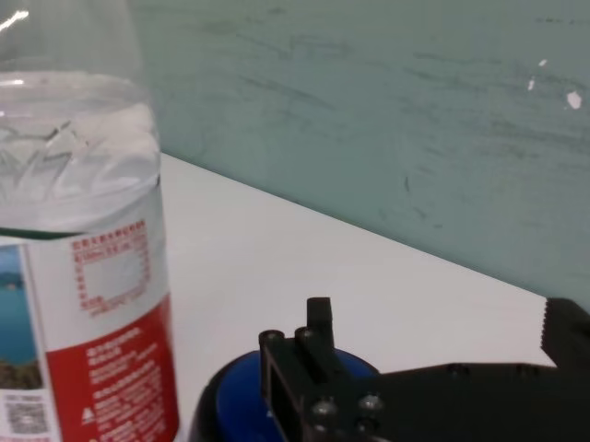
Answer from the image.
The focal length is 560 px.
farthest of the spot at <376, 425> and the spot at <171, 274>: the spot at <171, 274>
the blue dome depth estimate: 20.8 cm
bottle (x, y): <84, 276>
